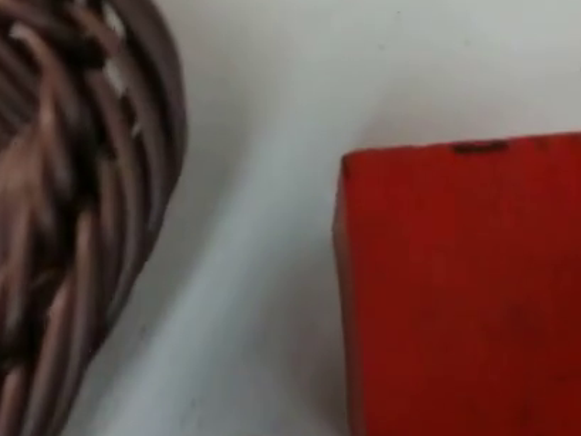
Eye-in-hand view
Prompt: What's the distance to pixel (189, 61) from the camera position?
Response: In this image, the depth of pixel (189, 61) is roughly 19.2 centimeters.

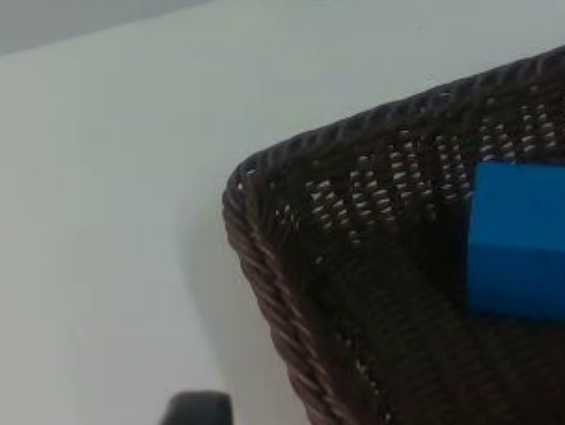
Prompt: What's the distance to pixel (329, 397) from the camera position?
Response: In this image, the depth of pixel (329, 397) is roughly 45.2 centimeters.

